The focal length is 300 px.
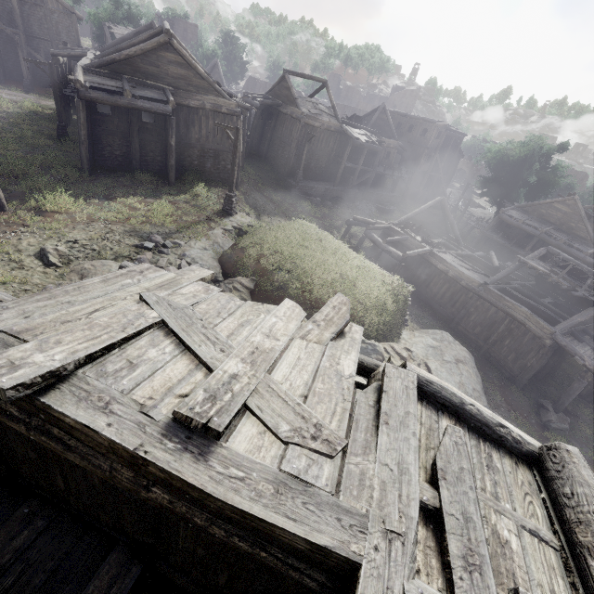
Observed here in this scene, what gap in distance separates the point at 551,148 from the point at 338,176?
100.0 ft

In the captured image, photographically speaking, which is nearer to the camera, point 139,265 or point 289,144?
point 139,265

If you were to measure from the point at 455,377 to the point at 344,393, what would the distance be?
13.5 meters

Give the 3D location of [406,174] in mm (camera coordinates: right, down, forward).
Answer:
(14269, -15834, 38531)

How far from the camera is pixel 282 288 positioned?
13547 millimetres

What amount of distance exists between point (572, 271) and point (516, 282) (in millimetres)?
3977

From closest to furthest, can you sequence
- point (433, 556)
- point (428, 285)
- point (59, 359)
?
point (433, 556) < point (59, 359) < point (428, 285)

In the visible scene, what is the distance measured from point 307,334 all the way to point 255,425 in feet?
6.19

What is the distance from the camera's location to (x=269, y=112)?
3297 cm

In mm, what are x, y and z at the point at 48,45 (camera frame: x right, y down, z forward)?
(-28108, -28529, 33625)

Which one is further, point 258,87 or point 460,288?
point 258,87

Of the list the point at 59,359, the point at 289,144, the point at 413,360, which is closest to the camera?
the point at 59,359

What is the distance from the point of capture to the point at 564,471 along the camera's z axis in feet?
10.7

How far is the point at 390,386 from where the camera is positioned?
11.3ft

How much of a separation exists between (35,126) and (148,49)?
13.1m

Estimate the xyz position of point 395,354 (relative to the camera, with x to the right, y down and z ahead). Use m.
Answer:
(4.33, 2.50, 13.02)

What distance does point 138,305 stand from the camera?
12.8 feet

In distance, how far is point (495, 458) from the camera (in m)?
3.45

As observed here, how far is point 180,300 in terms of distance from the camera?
439 cm

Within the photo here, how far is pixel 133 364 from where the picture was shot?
3.03 m

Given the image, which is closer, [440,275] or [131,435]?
[131,435]

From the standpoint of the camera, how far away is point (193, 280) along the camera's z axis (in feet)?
17.2

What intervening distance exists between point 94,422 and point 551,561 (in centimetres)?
429
